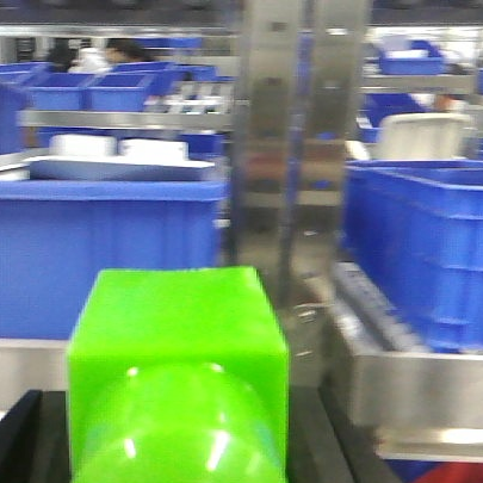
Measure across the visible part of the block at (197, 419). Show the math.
Real size: about 3.4 cm
Endpoints: (68, 419), (288, 419)
Size in the image = 288 - 68 = 220 px
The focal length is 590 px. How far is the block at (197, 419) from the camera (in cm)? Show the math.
Depth = focal length * real size / size in the image = 590 * 3.4 / 220 = 9.1 cm
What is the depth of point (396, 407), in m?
0.536
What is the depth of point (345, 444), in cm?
9.7
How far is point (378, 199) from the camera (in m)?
0.755
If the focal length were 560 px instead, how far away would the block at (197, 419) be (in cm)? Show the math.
Depth = focal length * real size / size in the image = 560 * 3.4 / 220 = 8.7 cm
